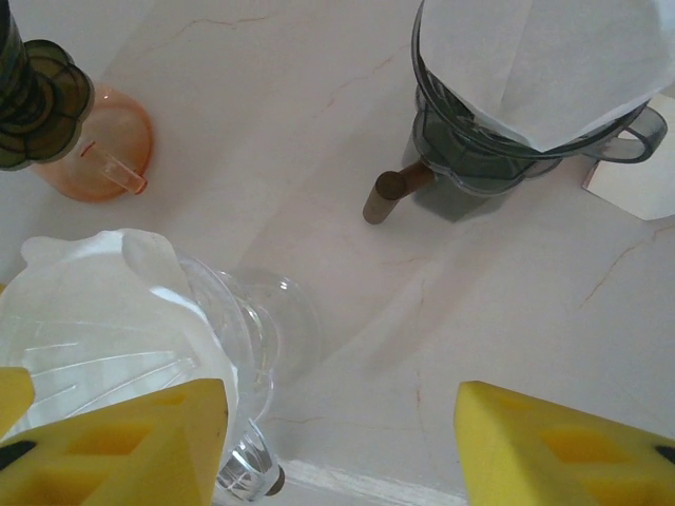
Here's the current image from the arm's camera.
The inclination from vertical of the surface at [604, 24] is 29 degrees.
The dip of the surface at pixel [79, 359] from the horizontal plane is 37 degrees.
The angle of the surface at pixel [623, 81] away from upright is 44 degrees.
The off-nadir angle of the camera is 9 degrees.
